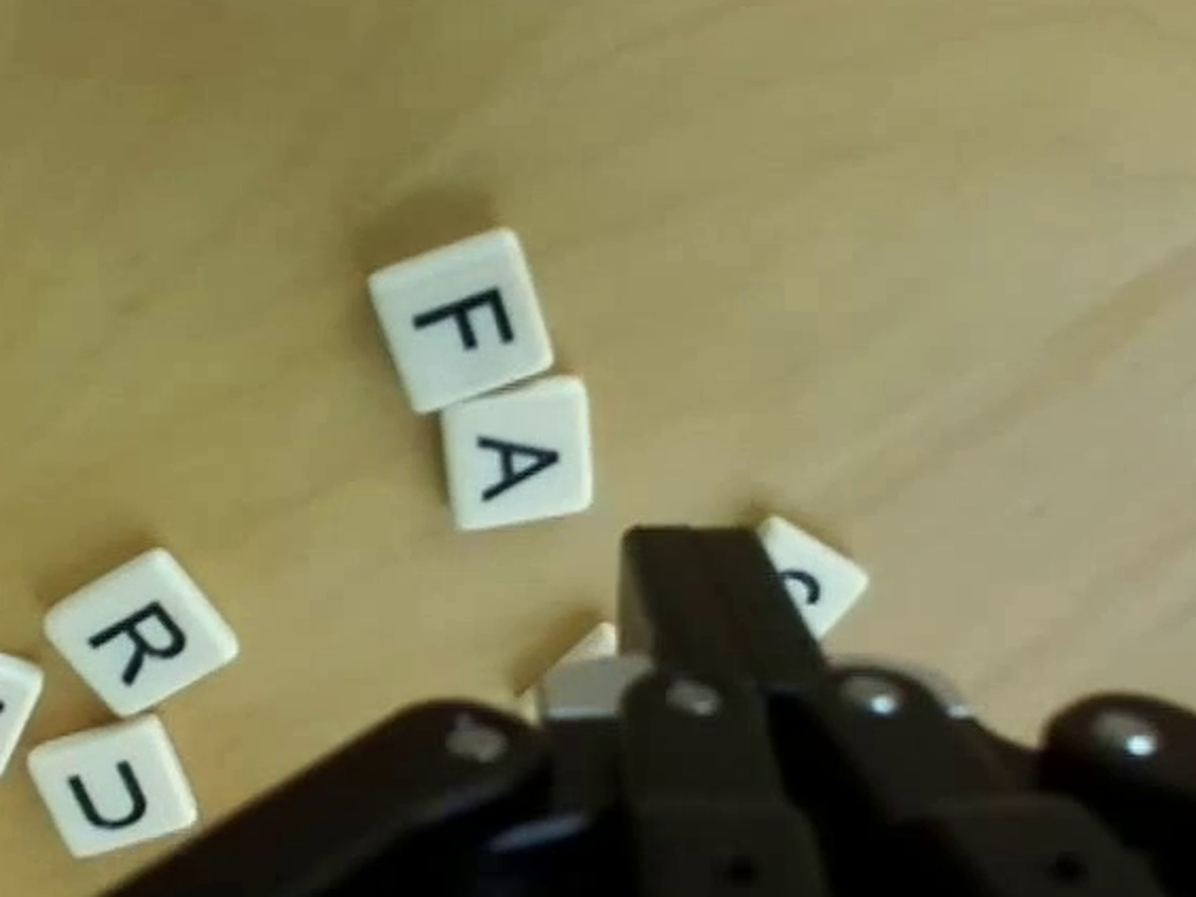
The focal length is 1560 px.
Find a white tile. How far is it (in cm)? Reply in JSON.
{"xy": [454, 295], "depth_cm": 18.5}
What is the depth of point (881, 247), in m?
0.196
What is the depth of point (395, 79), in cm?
17.5
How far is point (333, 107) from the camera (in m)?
0.176
